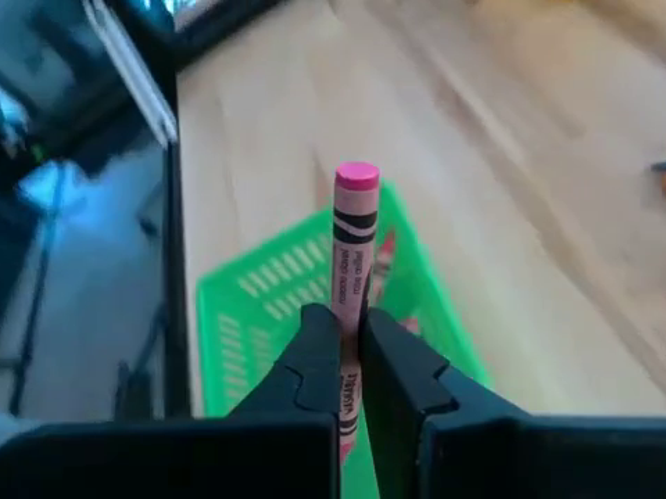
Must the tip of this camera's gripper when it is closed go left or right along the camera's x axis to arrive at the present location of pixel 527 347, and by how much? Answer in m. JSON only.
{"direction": "right", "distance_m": 0.080}

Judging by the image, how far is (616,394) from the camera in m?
0.178

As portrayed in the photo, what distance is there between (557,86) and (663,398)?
0.579 feet

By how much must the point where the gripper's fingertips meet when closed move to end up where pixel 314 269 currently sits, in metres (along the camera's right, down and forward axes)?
(-0.016, -0.008, 0.129)

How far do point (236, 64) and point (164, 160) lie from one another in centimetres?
12.6

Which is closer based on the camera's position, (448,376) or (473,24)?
(448,376)

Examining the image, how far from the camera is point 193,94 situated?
0.465 m

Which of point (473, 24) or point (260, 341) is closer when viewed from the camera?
point (260, 341)

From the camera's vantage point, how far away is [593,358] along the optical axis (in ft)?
0.617

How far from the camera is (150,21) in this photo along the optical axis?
1.488ft

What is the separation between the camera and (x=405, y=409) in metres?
0.066

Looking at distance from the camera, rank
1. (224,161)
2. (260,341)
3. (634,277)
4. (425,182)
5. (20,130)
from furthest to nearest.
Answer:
(20,130)
(224,161)
(425,182)
(260,341)
(634,277)

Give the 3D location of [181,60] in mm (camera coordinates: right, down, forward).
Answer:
(-166, -206, 481)

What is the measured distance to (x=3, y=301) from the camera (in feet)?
6.020

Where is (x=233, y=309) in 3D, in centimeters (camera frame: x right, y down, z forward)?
(-5.2, 3.2, 23.5)

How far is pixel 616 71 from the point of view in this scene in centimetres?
25.2

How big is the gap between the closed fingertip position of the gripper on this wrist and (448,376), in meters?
0.041

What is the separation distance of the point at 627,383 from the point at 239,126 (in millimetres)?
333

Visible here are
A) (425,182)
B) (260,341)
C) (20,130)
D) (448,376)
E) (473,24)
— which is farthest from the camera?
(20,130)

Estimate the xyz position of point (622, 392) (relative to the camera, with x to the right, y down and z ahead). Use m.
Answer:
(0.112, 0.056, 0.178)

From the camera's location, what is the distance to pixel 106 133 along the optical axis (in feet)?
1.731

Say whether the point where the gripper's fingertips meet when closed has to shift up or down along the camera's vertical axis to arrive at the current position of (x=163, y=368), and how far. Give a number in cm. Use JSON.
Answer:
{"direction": "down", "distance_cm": 5.9}

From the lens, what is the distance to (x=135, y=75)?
0.426 m

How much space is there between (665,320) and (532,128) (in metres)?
0.124

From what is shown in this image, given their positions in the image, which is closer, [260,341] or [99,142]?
[260,341]

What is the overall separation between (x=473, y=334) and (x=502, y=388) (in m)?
0.027

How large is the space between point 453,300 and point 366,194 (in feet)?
0.504
